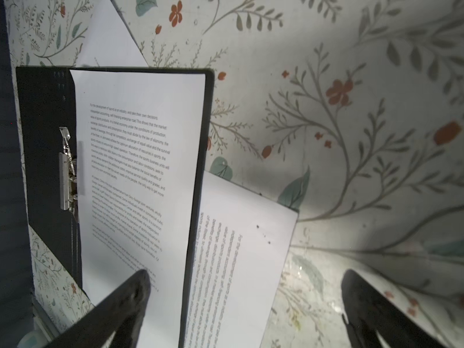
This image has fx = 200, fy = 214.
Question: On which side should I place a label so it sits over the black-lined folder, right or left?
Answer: Left.

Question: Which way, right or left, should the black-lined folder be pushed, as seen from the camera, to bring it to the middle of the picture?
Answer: Right.

